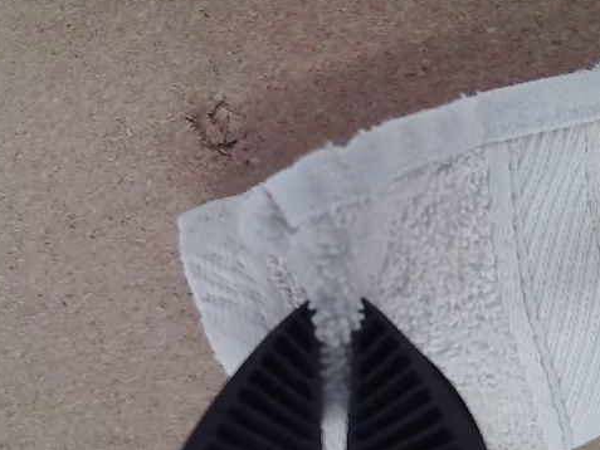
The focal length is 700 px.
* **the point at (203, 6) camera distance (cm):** 17.7
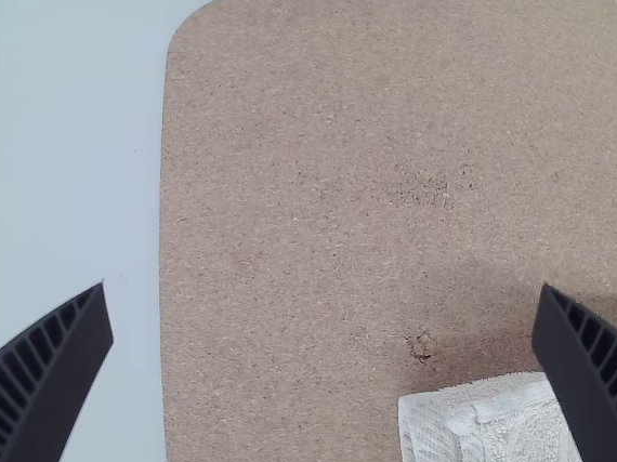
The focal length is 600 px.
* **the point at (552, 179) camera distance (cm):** 26.5
